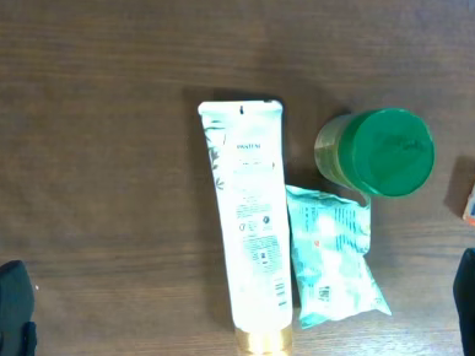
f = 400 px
A point one quarter of the way from the green-lidded jar toward the white tube lies on which side of the green-lidded jar, left or right?
Answer: left
In a selfie-style mirrored version of this photo, is the green-lidded jar on the left side?
Answer: yes
